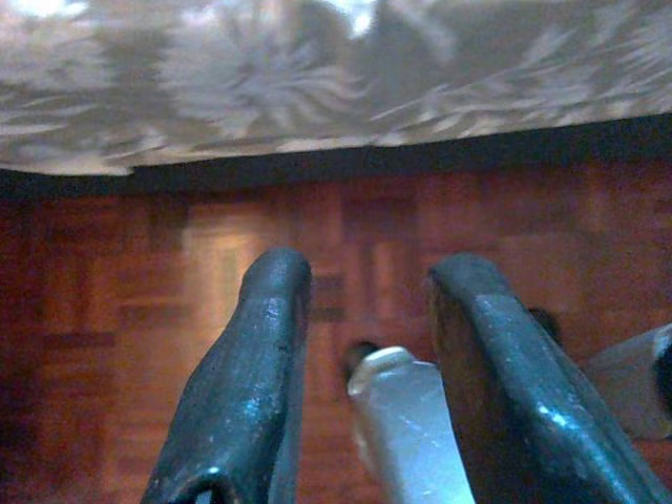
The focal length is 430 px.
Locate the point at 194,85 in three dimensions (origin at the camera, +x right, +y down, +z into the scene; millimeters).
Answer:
(-120, -138, 347)

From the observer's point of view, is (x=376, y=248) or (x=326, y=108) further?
(x=376, y=248)

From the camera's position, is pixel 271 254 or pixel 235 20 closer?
pixel 271 254

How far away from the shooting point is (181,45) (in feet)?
0.997

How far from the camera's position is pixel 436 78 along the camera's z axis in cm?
36.4

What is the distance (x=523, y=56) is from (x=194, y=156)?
352mm

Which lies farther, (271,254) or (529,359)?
(271,254)

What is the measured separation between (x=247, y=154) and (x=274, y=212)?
22.4cm

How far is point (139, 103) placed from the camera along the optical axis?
1.215 feet

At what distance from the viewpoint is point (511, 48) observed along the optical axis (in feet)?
1.098

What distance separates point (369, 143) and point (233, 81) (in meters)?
0.170

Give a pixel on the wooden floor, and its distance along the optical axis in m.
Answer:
[126, 315], 0.699 m

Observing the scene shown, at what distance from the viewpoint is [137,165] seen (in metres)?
0.488

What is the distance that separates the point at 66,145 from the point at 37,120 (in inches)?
1.90

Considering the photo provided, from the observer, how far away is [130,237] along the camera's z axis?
0.715m

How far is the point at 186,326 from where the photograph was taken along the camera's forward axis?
692 millimetres

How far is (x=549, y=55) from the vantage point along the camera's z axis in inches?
13.55

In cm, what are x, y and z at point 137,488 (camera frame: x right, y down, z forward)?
(-32.0, 37.3, 66.1)
